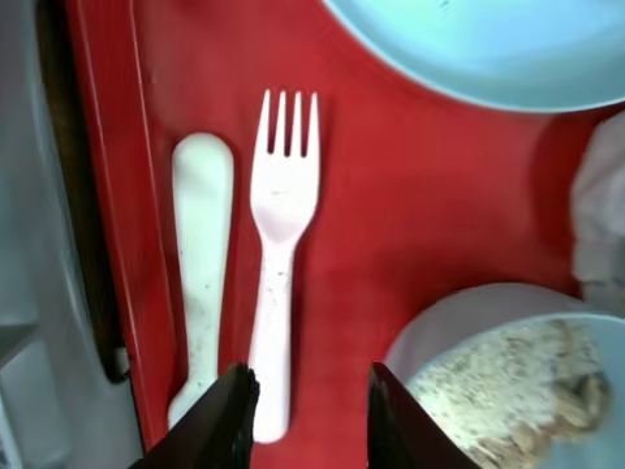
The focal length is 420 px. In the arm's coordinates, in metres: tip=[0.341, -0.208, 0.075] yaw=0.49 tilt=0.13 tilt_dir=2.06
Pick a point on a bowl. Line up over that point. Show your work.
Bowl: pixel (546, 392)
Going straight down, the gripper lands at: (310, 257)
Error right in the image ≈ 0.102 m
Error up in the image ≈ -0.059 m
Image right, in the arm's axes = (cos(yaw), sin(yaw)) = (cos(0.49), sin(0.49)) = (0.882, 0.471)
Image up, in the arm's axes = (-sin(yaw), cos(yaw)) = (-0.471, 0.882)
Move = error right × image right + error up × image up = 0.102 × (0.882, 0.471) + (-0.059) × (-0.471, 0.882) = (0.118, -0.004) m
Target = tip + move = (0.341, -0.208) + (0.118, -0.004) = (0.459, -0.212) m
Distance to move = √(0.118² + (-0.004)²) = 0.118 m
Lined up already (within 0.02 m)? 0.118 ≥ 0.02, so no
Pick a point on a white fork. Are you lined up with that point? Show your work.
White fork: pixel (279, 248)
Going straight down, the gripper lands at: (310, 257)
Error right in the image ≈ -0.012 m
Error up in the image ≈ 0.005 m
Image right, in the arm's axes = (cos(yaw), sin(yaw)) = (cos(0.49), sin(0.49)) = (0.882, 0.471)
Image up, in the arm's axes = (-sin(yaw), cos(yaw)) = (-0.471, 0.882)
Move = error right × image right + error up × image up = -0.012 × (0.882, 0.471) + 0.005 × (-0.471, 0.882) = (-0.013, -0.001) m
Target = tip + move = (0.341, -0.208) + (-0.013, -0.001) = (0.328, -0.209) m
Distance to move = √((-0.013)² + (-0.001)²) = 0.013 m
Lined up (within 0.02 m)? 0.013 < 0.02, so yes
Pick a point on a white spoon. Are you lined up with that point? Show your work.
White spoon: pixel (201, 248)
Going straight down, the gripper lands at: (310, 257)
Error right in the image ≈ -0.041 m
Error up in the image ≈ 0.006 m
Image right, in the arm's axes = (cos(yaw), sin(yaw)) = (cos(0.49), sin(0.49)) = (0.882, 0.471)
Image up, in the arm's axes = (-sin(yaw), cos(yaw)) = (-0.471, 0.882)
Move = error right × image right + error up × image up = -0.041 × (0.882, 0.471) + 0.006 × (-0.471, 0.882) = (-0.039, -0.014) m
Target = tip + move = (0.341, -0.208) + (-0.039, -0.014) = (0.302, -0.222) m
Distance to move = √((-0.039)² + (-0.014)²) = 0.041 m
Lined up (within 0.02 m)? 0.041 ≥ 0.02, so no
